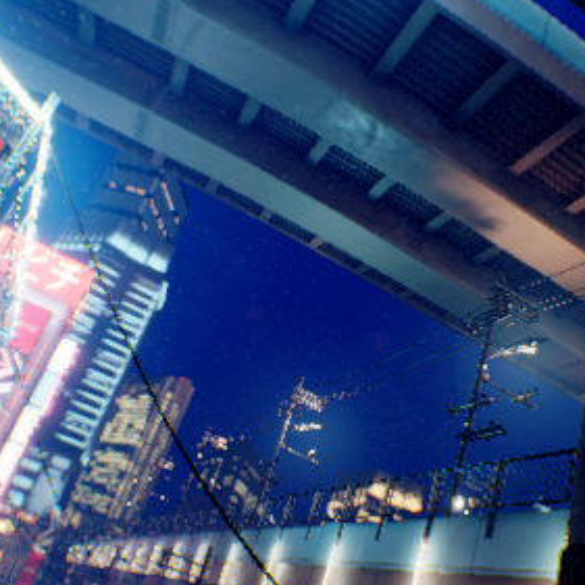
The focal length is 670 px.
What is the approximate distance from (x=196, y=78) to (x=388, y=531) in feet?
56.2

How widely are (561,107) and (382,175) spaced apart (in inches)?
284

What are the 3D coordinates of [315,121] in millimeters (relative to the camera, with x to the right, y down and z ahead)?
(799, -5666, 22669)

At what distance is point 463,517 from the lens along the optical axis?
16230mm

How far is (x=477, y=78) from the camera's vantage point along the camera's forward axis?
69.7ft

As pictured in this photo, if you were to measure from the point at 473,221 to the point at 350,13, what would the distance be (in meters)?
8.45

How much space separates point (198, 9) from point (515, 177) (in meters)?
11.9

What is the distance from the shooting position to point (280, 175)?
85.6ft

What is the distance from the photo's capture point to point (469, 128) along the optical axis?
2270 cm

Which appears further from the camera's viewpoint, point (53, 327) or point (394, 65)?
point (53, 327)

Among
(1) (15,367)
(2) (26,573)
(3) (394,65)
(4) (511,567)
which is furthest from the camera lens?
(2) (26,573)

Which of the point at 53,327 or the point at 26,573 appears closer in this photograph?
the point at 53,327

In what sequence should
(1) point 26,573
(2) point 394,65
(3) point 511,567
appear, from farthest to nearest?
(1) point 26,573
(2) point 394,65
(3) point 511,567

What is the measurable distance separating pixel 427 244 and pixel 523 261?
13.8 ft

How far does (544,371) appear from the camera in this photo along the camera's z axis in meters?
35.5

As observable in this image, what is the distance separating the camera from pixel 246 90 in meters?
22.5

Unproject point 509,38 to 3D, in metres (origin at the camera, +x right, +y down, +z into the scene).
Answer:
(6.46, -7.49, 20.06)

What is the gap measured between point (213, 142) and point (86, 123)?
7357 millimetres

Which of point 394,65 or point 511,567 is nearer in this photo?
point 511,567

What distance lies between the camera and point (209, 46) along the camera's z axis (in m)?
21.4

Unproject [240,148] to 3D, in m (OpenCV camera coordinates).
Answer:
(-1.95, -5.42, 25.85)

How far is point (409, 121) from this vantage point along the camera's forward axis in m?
22.1

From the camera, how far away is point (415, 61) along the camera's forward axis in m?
21.4
